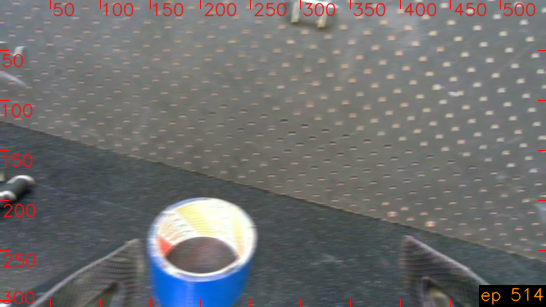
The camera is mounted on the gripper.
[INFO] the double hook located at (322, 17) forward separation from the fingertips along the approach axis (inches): 10
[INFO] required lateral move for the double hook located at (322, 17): right
